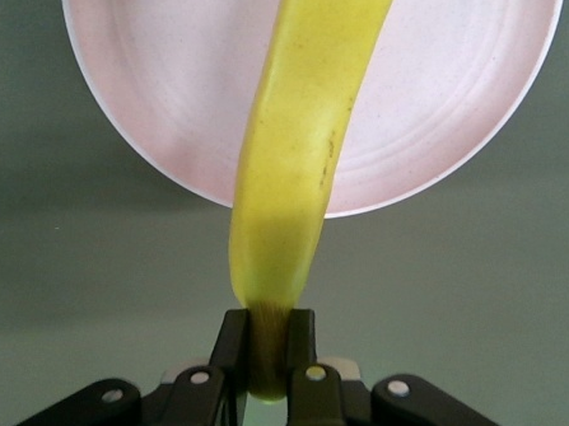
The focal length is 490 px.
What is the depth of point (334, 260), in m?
0.298
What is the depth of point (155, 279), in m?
0.299
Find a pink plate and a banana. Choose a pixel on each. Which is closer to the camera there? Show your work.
Pink plate: pixel (147, 45), depth ≈ 21.3 cm
Banana: pixel (326, 69), depth ≈ 14.4 cm
Comparison: 14.4 < 21.3
Answer: banana
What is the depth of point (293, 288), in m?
0.152
